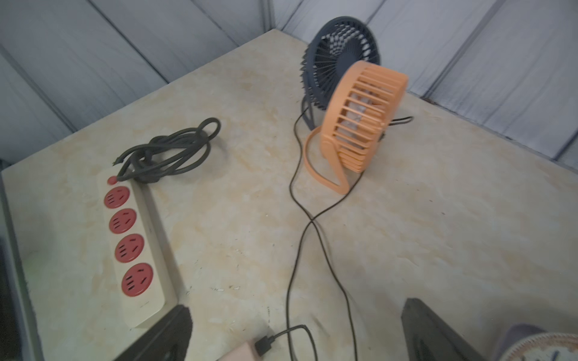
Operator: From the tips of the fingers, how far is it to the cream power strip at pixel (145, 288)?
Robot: roughly 23.5 cm
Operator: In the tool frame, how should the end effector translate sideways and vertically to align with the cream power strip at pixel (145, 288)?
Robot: left by 17.4 cm, down by 11.6 cm
